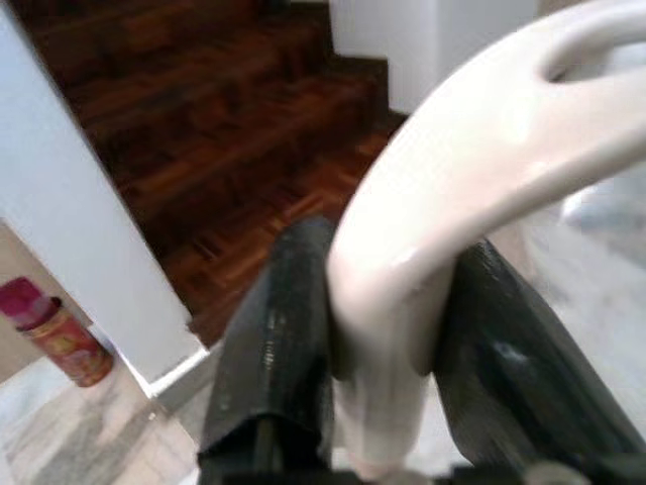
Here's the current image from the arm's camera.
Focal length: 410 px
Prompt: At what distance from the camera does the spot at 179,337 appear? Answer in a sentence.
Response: From the viewpoint of this photo, the spot at 179,337 is 86.5 cm away.

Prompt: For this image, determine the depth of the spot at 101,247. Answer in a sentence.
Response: In camera coordinates, the spot at 101,247 has a depth of 68.6 cm.

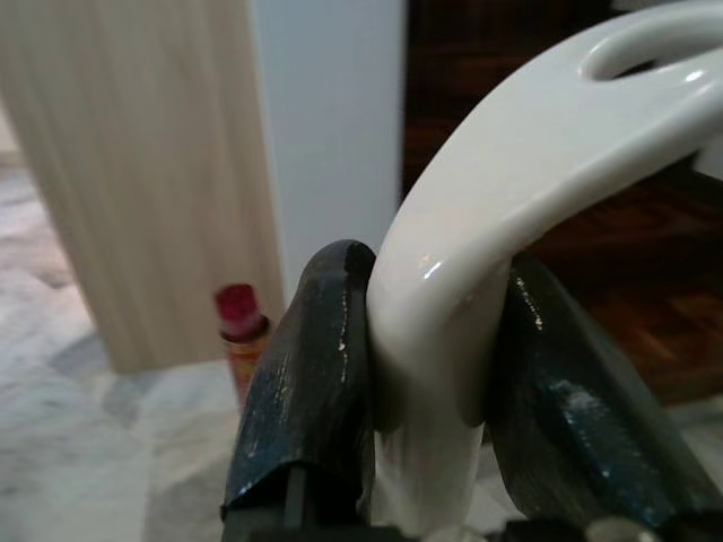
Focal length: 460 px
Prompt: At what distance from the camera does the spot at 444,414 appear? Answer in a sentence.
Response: From the viewpoint of this photo, the spot at 444,414 is 6.9 cm away.

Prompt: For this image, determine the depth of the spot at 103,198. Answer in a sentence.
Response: In camera coordinates, the spot at 103,198 has a depth of 92.2 cm.

